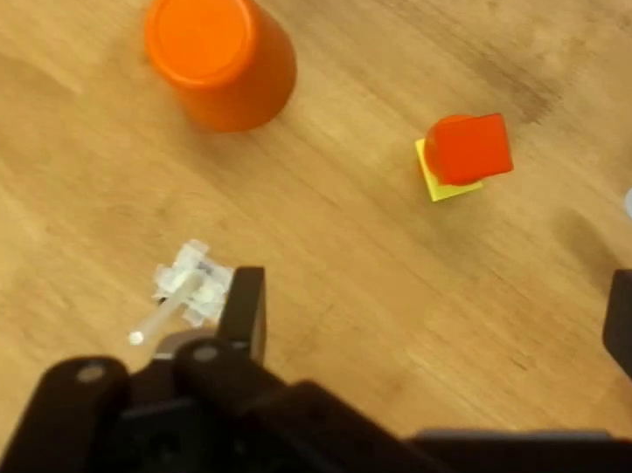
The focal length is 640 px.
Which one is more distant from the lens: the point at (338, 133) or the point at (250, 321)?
point at (338, 133)
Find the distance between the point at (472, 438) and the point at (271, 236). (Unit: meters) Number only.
0.297
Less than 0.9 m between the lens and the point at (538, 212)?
Yes.
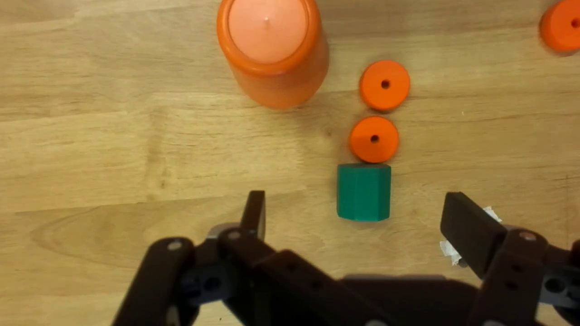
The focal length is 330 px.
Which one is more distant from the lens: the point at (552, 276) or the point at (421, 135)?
point at (421, 135)
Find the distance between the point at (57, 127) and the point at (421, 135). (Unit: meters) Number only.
0.294
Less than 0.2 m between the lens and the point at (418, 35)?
No.
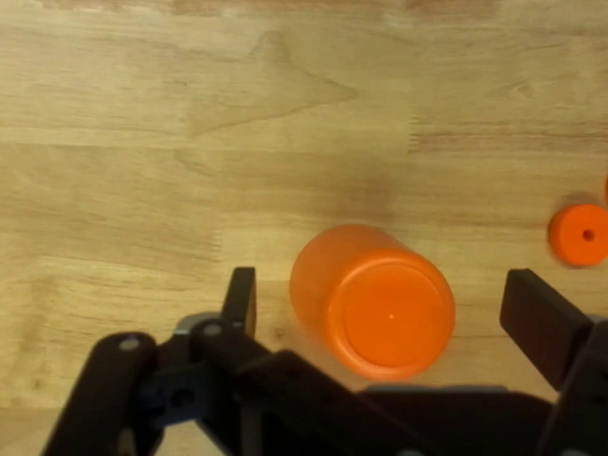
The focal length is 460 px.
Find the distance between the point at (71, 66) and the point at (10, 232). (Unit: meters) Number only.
0.100
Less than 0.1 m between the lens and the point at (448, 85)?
No.
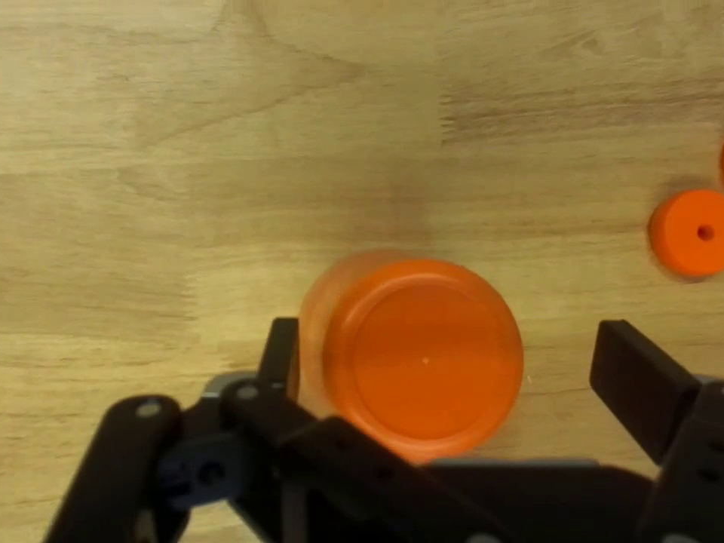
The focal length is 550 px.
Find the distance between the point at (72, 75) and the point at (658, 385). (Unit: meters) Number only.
0.240
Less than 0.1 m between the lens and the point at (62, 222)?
No.
